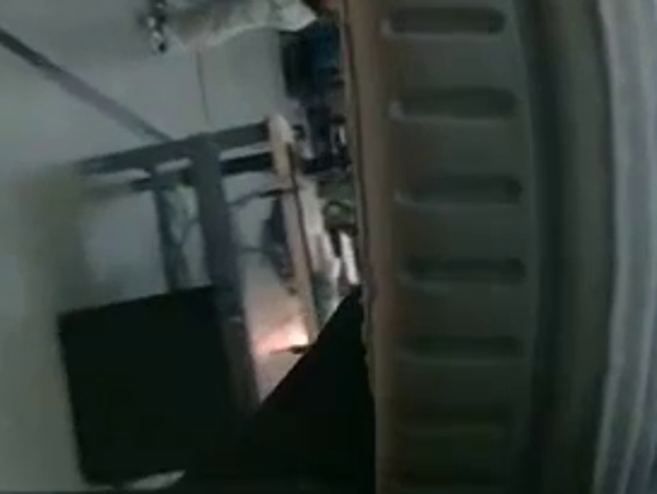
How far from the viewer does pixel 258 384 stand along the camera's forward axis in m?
3.12

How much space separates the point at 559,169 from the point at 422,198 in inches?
0.43

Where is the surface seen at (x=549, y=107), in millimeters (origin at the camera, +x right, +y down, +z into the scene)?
(17, -11, 60)

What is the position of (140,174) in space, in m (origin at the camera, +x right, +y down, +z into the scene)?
(-0.850, -0.334, 3.624)

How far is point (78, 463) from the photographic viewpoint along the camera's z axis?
2853 millimetres

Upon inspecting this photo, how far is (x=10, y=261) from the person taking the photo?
2.63 metres

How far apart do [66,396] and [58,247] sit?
54.8 cm

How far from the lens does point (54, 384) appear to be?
279.3 cm

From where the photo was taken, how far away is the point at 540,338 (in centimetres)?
6.0

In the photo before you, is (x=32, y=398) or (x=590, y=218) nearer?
(x=590, y=218)

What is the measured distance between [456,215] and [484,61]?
0.49 inches

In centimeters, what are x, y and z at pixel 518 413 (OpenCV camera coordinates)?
(1.5, 1.3, 6.1)

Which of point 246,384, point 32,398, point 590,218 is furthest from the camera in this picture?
point 246,384

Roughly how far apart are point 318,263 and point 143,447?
3.140 ft

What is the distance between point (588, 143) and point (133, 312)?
2845mm

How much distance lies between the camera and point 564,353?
0.197 feet

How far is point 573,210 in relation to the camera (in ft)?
0.20

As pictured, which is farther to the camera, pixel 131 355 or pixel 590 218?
pixel 131 355

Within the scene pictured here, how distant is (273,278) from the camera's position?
3671mm

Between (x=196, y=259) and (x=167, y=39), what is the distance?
1571 millimetres

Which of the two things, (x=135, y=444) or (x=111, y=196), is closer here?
(x=135, y=444)

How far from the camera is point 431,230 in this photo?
6.0 centimetres

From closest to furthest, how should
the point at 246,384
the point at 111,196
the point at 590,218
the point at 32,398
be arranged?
the point at 590,218 → the point at 32,398 → the point at 246,384 → the point at 111,196
